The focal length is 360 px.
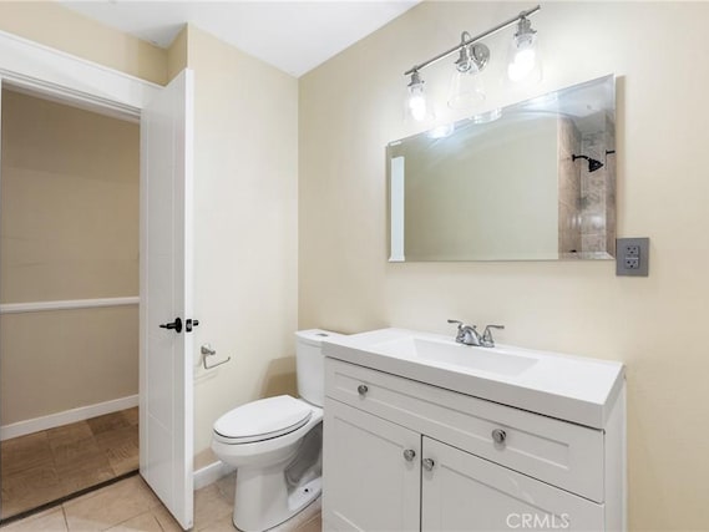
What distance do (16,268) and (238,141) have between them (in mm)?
1805

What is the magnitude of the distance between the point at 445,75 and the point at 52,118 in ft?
8.74

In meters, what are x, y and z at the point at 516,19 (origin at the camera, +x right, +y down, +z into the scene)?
(0.57, -0.88, 1.31)

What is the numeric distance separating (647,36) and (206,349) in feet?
7.09

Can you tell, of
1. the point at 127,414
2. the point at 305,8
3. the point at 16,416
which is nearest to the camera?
the point at 305,8

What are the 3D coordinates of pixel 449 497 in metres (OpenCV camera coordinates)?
(0.28, 0.68, 1.08)

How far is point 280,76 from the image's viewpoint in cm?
226

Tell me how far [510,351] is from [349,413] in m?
0.64

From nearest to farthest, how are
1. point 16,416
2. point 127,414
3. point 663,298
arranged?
point 663,298
point 16,416
point 127,414

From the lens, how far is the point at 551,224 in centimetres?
135

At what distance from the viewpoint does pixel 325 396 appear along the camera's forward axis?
1.45 m

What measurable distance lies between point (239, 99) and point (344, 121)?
62 cm

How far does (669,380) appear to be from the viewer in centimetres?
114

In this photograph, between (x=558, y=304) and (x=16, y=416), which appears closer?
(x=558, y=304)

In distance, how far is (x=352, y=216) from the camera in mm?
2027

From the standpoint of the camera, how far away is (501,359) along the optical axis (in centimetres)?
134

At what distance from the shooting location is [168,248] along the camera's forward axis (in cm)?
160

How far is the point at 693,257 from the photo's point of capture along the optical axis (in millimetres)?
1098

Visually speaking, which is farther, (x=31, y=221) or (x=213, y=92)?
(x=31, y=221)

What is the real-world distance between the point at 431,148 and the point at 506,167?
0.36 metres

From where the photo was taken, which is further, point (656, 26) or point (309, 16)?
point (309, 16)

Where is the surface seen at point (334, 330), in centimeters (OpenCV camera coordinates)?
(-12, 38, 213)

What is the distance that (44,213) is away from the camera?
2.43 meters
